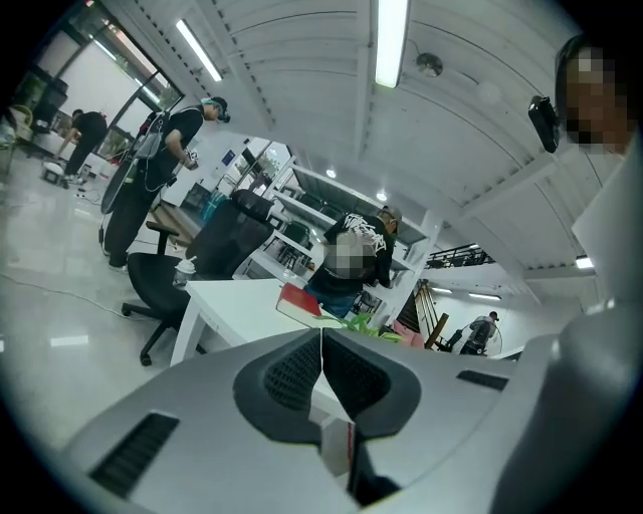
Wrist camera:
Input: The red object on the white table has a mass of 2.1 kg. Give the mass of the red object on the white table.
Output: The red object has a mass of 2.1 kg.
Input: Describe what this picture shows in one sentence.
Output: A fisheye view from above a grey gripper shows a bright workshop-like room with several people, a black office chair, a white table and shelves.
Input: Depth to the point near <363, 320>, please. Give it in metres.
Output: 0.35
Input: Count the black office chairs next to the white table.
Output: There is one black office chair next to the white table.
Input: Give me the depth of pixel <442, 150>. Give it in metres.
Output: 1.42
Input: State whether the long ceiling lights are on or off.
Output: They are on.
